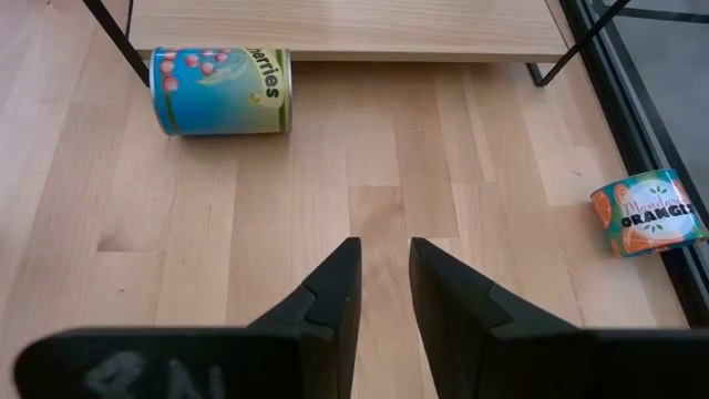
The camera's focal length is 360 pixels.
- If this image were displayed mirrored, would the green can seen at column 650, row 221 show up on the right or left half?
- Left.
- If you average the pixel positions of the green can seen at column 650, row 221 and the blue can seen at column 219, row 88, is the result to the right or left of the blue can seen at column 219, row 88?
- Right.
